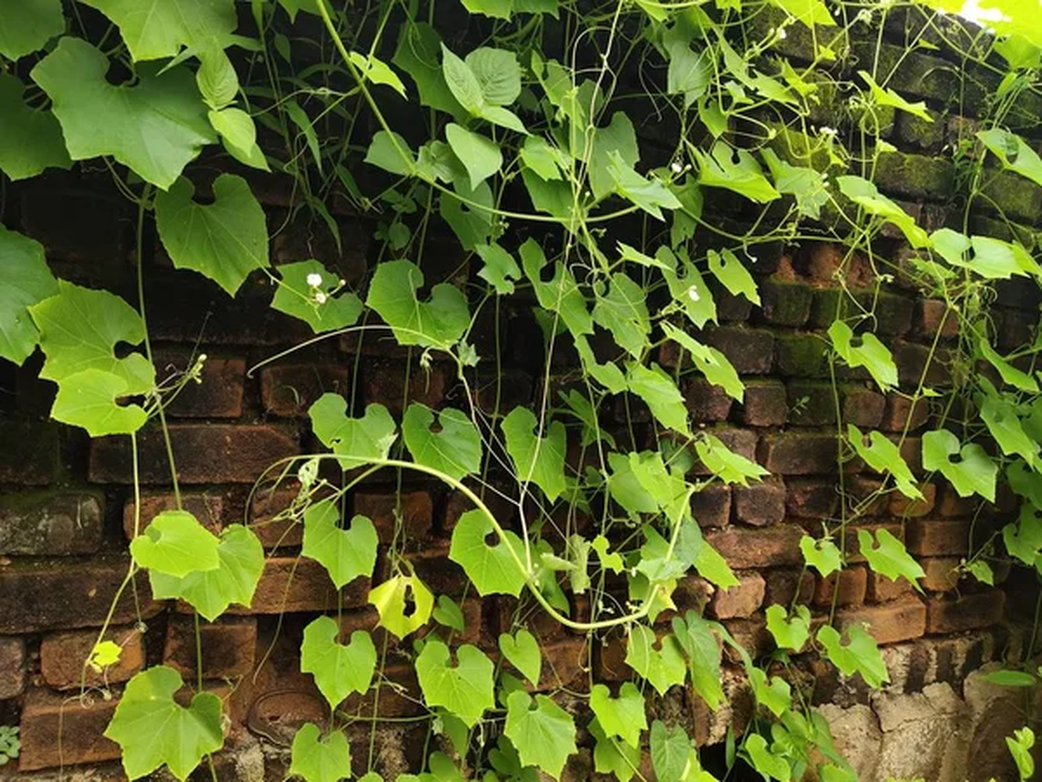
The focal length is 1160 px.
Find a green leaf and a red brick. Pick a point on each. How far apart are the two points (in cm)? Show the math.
Green leaf: pixel (125, 112), depth ≈ 104.8 cm
Red brick: pixel (195, 454), depth ≈ 122.4 cm
Offset across the image ≈ 31.8 cm
Depth offset = 122.4 - 104.8 = 17.6 cm
Straight-line distance = sqrt(offset across the image^2 + depth offset^2) = sqrt(31.8^2 + 17.6^2) = 36.3 cm
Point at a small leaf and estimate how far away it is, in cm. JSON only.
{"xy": [337, 661], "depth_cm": 123.8}
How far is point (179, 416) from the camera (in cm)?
122.0
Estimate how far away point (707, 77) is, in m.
1.353
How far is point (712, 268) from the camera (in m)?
1.435
